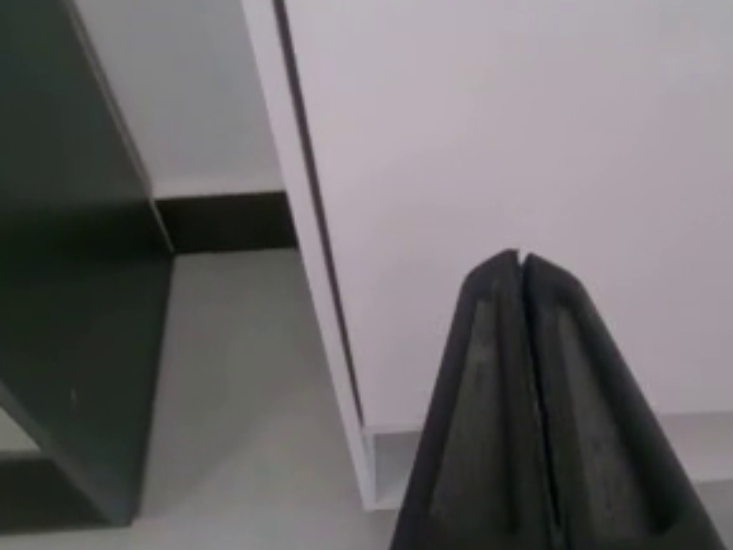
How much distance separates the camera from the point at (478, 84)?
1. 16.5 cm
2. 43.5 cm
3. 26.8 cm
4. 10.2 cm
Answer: 3
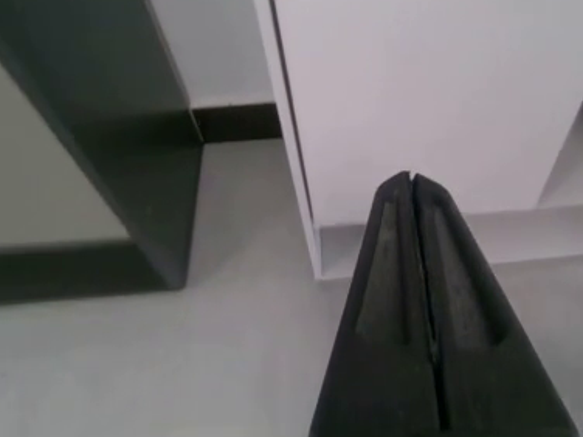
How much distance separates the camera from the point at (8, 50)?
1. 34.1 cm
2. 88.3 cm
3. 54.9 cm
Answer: 1
